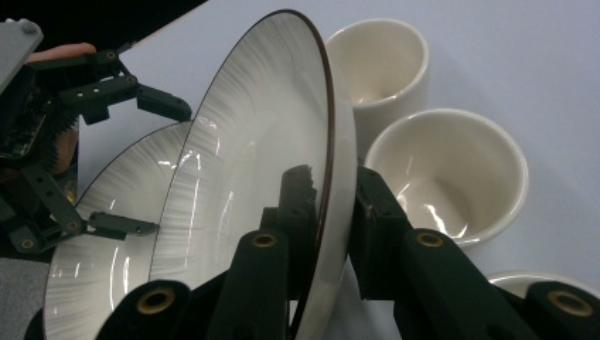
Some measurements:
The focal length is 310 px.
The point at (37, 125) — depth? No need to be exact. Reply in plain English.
The depth of the point at (37, 125) is 187 mm.
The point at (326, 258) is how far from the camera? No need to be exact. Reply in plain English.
The camera sees the point at (326, 258) at a depth of 75 mm.
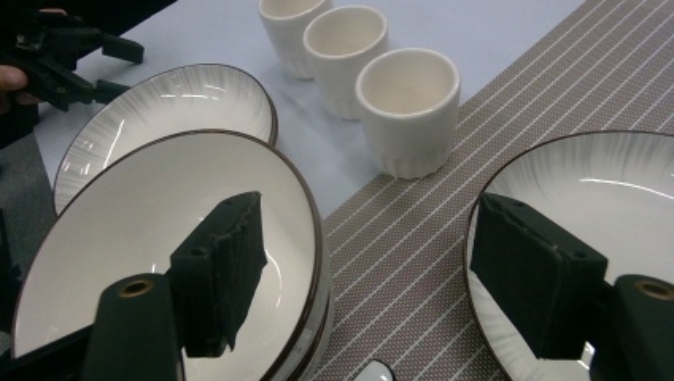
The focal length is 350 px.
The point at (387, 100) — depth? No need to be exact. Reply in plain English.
The depth of the point at (387, 100) is 249 mm.
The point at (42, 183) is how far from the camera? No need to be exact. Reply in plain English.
The camera sees the point at (42, 183) at a depth of 1270 mm.
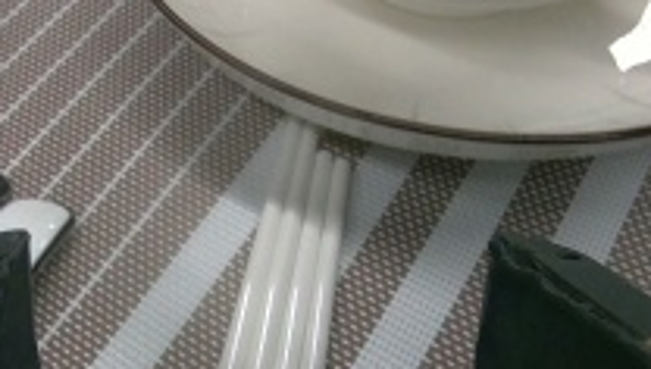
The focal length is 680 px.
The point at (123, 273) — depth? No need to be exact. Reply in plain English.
The depth of the point at (123, 273) is 147 mm.
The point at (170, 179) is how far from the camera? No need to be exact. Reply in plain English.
The camera sees the point at (170, 179) at a depth of 162 mm.
